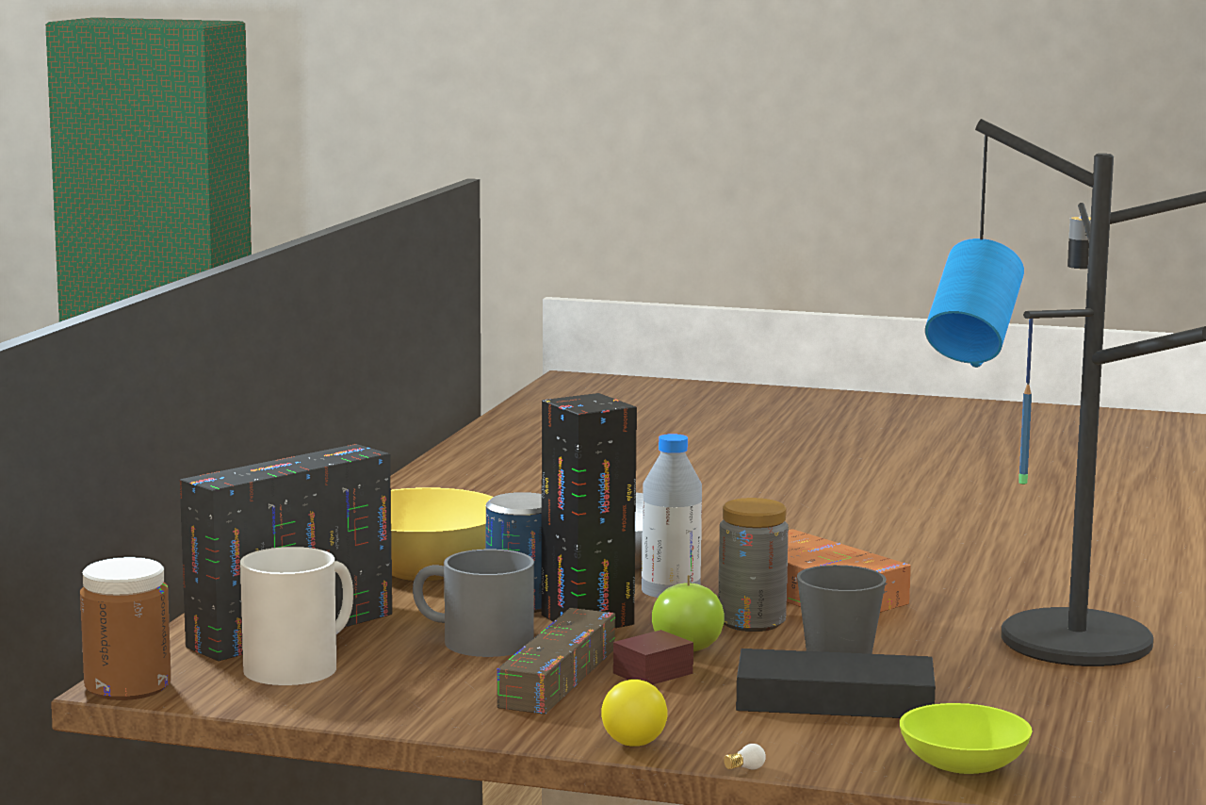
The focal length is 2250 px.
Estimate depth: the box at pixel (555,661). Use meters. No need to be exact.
Approximately 2.0 m

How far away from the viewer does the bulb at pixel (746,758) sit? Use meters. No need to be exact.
Approximately 1.9 m

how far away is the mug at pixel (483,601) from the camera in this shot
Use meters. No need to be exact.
Approximately 2.1 m

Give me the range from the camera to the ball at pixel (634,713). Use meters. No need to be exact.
Approximately 1.9 m

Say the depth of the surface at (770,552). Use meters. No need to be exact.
Approximately 2.2 m

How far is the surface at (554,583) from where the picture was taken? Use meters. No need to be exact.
Approximately 2.3 m

